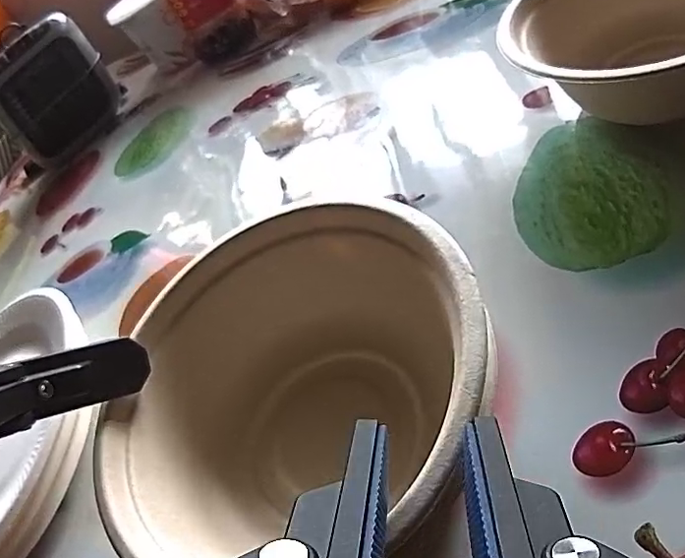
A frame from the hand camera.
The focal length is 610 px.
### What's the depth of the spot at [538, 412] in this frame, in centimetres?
18.1

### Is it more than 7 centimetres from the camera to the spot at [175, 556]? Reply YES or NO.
YES

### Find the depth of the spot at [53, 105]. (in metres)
0.545

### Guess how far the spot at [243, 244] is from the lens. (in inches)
8.3

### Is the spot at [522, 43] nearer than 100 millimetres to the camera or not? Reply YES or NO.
NO

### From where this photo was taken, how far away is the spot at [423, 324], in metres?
0.187

